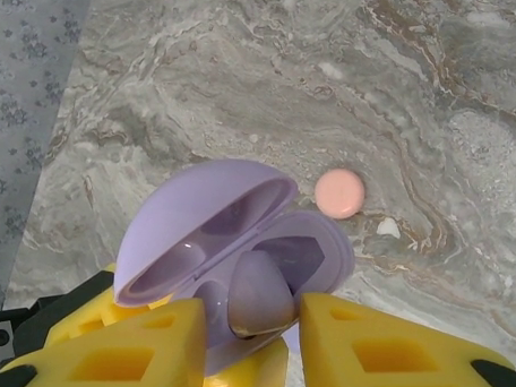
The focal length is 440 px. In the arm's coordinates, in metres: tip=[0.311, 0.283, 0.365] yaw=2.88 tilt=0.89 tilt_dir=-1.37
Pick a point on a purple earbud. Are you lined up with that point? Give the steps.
Purple earbud: at (260, 290)
Going straight down, the gripper lands at: (252, 315)
Gap right in the image ≈ 0.003 m
Gap up in the image ≈ 0.005 m
Image right, in the arm's axes = (cos(yaw), sin(yaw)) = (cos(2.88), sin(2.88)) = (-0.966, 0.259)
Image up, in the arm's axes = (-sin(yaw), cos(yaw)) = (-0.259, -0.966)
Move = gap right × image right + gap up × image up = 0.003 × (-0.966, 0.259) + 0.005 × (-0.259, -0.966) = (-0.004, -0.004) m
Goal = tip + move = (0.311, 0.283) + (-0.004, -0.004) = (0.307, 0.279) m
Length of the move = √((-0.004)² + (-0.004)²) = 0.006 m
Lined up (within 0.02 m)? 0.006 < 0.02, so yes
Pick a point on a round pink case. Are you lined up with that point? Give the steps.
Round pink case: at (340, 194)
Going straight down, the gripper lands at: (252, 315)
Gap right in the image ≈ -0.079 m (as if seen from straight overhead; perspective puts the point's pixel right of the landing spot)
Gap up in the image ≈ 0.100 m
Image right, in the arm's axes = (cos(yaw), sin(yaw)) = (cos(2.88), sin(2.88)) = (-0.966, 0.259)
Image up, in the arm's axes = (-sin(yaw), cos(yaw)) = (-0.259, -0.966)
Move = gap right × image right + gap up × image up = -0.079 × (-0.966, 0.259) + 0.100 × (-0.259, -0.966) = (0.050, -0.117) m
Goal = tip + move = (0.311, 0.283) + (0.050, -0.117) = (0.361, 0.166) m
Length of the move = √(0.050² + (-0.117)²) = 0.127 m
Lined up (within 0.02 m)? 0.127 ≥ 0.02, so no
